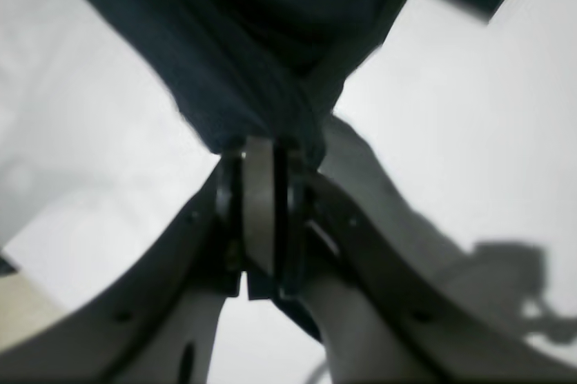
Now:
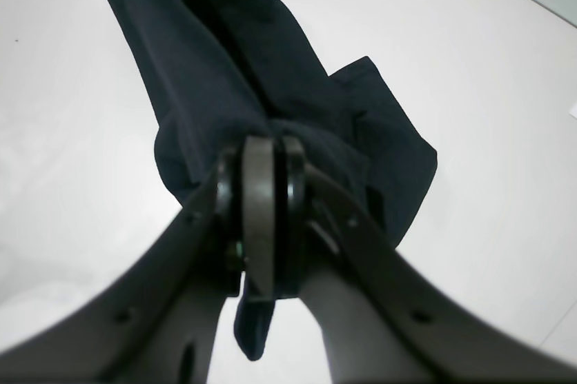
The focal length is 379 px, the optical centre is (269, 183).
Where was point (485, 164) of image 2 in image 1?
out of view
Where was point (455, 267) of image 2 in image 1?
[548, 131]
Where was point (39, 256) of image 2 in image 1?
[59, 164]
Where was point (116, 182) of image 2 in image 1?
[124, 72]
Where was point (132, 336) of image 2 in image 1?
on the gripper
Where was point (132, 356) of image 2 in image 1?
on the gripper
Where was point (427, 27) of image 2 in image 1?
out of view
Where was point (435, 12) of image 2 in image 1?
out of view
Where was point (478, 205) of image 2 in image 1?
out of view
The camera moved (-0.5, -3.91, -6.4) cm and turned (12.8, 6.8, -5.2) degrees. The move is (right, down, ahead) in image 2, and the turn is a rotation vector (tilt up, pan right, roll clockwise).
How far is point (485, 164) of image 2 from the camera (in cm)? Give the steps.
Match in image 1: out of view, so can't triangulate
Estimated depth ≈ 40.5 cm
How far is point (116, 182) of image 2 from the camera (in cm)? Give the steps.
Match in image 1: (124, 72)
Lens distortion: small
Without the rotation = (124, 72) rotated by (-12.8, -6.8, 5.2) degrees = (85, 142)
Shift in y = 142 - 182 = -40 px
Pixels from centre = 142 - 183 = -41 px
Depth = (focal length * move down - pixels from centre * move ahead) / shift = (379 * (-3.91) - (-41) * (-6.4)) / (-40) = (-1481.89 - 262.4) / (-40) = -1744.29 / (-40) = 43.6 cm
